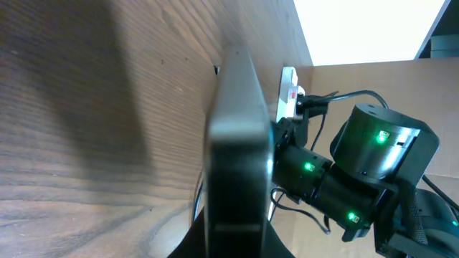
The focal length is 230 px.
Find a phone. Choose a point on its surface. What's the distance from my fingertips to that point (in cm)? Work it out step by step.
Where the fingertips would meet: at (229, 212), depth ≈ 9.5 cm
Phone: at (233, 143), depth ≈ 5.0 cm
Forward = object depth − fingertip depth = 5.0 − 9.5 = -4.5 cm
Right of the fingertips ≈ 0.1 cm
Down from the fingertips ≈ -3.1 cm
Distance = √(forward² + right² + down²) = √((-4.5)² + 0.1² + (-3.1)²) = 5.5 cm
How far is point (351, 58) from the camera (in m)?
0.924
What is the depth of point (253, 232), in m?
0.056
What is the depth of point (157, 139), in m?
0.233
